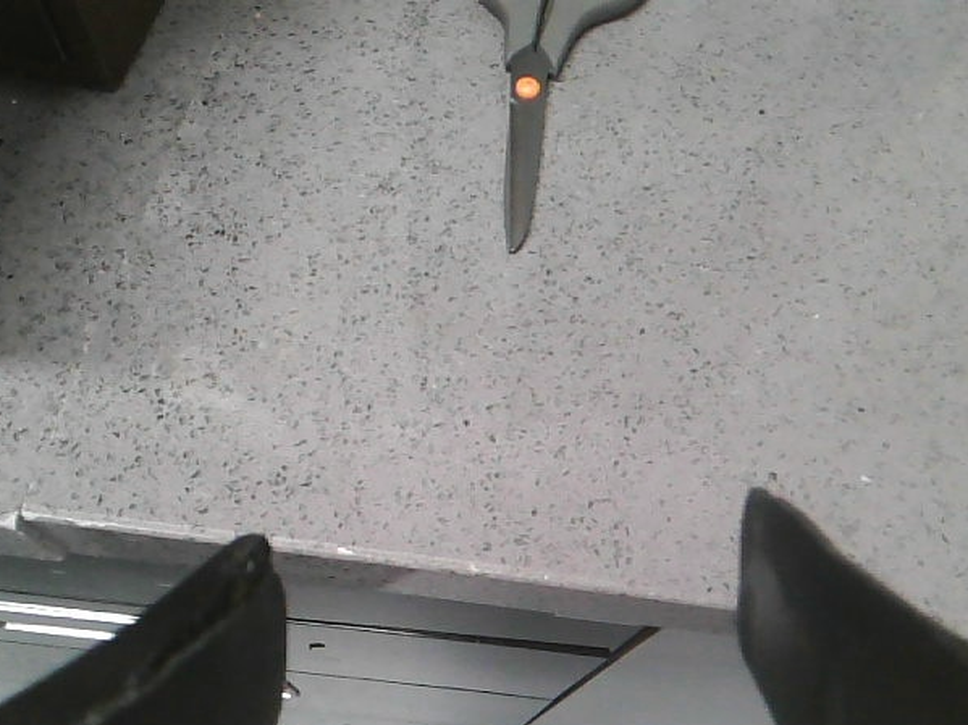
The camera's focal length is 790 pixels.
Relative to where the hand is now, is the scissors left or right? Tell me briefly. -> Right, judging by the image.
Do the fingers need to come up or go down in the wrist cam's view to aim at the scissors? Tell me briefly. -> Up, in its own frame.
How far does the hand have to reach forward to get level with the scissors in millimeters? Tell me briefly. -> Roughly 283 millimeters ahead of the tips.
